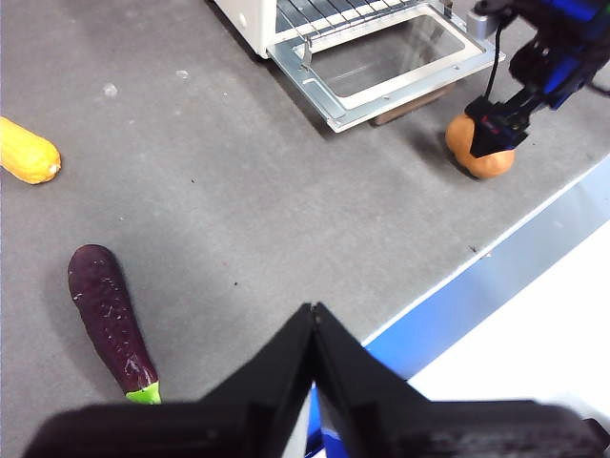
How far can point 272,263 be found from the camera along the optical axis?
45.5 centimetres

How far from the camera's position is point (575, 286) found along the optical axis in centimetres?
49.1

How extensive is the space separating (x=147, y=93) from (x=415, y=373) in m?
0.457

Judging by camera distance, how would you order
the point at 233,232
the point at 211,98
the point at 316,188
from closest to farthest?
the point at 233,232 → the point at 316,188 → the point at 211,98

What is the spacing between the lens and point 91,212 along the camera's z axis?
460mm

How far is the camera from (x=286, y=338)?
105mm

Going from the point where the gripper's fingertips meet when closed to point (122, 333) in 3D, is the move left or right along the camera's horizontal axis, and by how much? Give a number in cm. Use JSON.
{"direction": "left", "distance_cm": 16.3}

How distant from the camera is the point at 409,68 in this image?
0.615 metres

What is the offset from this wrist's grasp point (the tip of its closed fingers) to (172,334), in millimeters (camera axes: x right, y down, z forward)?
(-132, 69, 285)

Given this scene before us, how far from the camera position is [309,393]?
11.2 centimetres

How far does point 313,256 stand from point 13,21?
525 millimetres

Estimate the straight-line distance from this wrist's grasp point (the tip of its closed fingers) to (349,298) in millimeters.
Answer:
328

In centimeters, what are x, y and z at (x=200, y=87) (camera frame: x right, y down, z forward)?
(-14.5, -18.5, 56.4)

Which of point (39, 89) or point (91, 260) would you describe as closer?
point (91, 260)

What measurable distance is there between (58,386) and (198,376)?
0.118m

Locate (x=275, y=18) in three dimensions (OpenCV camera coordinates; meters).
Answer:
(-0.048, -0.281, 0.579)

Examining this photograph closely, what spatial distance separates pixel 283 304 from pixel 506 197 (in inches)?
12.08

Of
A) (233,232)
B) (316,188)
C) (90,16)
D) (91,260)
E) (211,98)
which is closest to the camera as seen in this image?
(91,260)

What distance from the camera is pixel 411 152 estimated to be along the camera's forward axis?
0.550 meters

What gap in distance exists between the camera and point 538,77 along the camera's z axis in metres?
0.413

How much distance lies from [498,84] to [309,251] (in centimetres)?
39.2

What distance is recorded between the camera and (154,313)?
0.416 m

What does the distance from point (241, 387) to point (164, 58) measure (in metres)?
0.591

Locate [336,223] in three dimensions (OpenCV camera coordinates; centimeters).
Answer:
(2.8, -0.7, 48.8)

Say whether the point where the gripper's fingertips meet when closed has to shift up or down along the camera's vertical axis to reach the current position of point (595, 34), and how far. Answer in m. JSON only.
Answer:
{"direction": "up", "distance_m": 0.192}

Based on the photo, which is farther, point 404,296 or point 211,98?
point 211,98

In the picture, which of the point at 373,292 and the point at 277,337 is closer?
the point at 277,337
